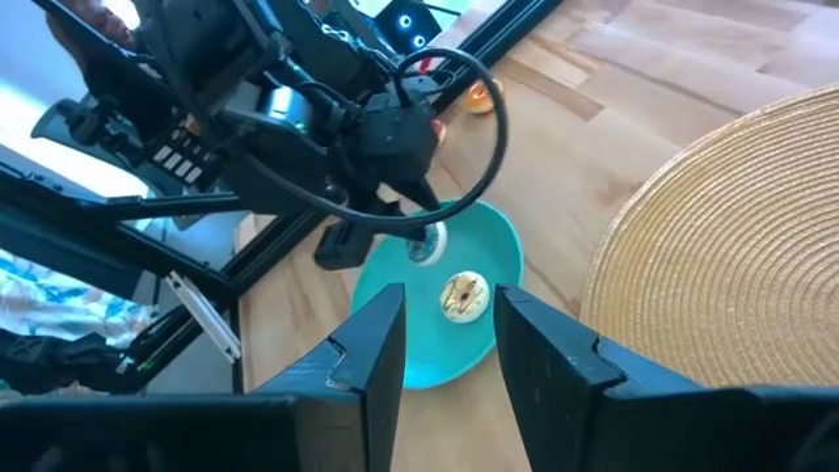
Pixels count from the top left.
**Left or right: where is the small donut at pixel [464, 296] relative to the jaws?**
right

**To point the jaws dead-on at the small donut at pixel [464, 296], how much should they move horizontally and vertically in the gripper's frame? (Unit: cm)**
right by 3.1 centimeters; down by 13.1 centimeters

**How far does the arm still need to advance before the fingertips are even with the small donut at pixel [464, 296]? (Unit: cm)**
24.6 centimeters

